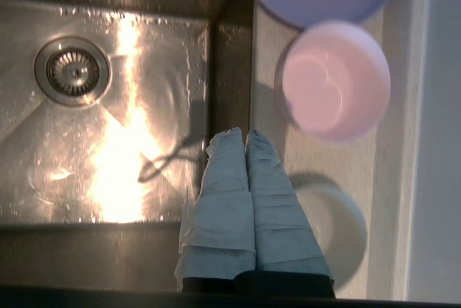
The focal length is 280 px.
> From where this photo was taken, how far away is the matte pale pink round bowl (inches)? Roughly is fine.
13in
> Would the matte pale pink round bowl make it through a 2.2in-wide passage? Write 1 for yes and 0 for no.
0
